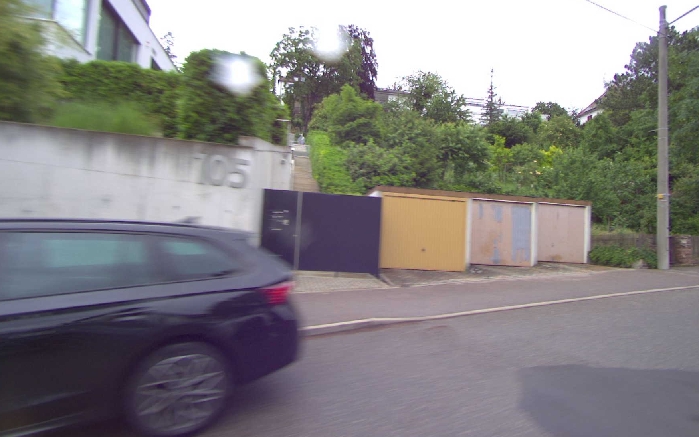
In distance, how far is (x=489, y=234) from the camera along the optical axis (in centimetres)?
1337

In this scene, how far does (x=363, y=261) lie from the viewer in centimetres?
1050

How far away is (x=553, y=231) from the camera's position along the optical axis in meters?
15.0

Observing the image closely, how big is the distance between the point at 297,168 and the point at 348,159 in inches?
386

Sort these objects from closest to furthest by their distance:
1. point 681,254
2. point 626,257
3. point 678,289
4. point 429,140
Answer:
point 678,289 → point 626,257 → point 681,254 → point 429,140

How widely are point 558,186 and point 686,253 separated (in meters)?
7.52

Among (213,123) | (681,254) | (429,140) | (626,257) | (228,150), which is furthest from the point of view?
(429,140)

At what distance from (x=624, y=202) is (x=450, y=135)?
37.8 ft

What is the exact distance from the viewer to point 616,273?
35.5ft

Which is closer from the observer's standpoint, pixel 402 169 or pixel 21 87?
pixel 21 87

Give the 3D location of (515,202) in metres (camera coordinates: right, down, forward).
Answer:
(5.79, -0.53, 13.57)

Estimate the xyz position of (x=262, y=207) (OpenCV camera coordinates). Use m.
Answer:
(-2.22, -0.27, 10.08)

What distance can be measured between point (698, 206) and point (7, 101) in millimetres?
32348

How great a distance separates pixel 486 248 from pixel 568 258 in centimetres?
423

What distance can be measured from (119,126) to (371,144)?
516 inches

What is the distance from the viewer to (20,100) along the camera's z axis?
7.41 m

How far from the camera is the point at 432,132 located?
927 inches

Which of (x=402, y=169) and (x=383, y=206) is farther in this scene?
(x=402, y=169)

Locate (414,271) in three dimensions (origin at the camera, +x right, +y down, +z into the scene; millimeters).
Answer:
(1776, 1409, 10740)

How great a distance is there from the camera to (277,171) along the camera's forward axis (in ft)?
45.7

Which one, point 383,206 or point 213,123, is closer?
point 213,123

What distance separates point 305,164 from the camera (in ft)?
95.2

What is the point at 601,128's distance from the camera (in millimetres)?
35653
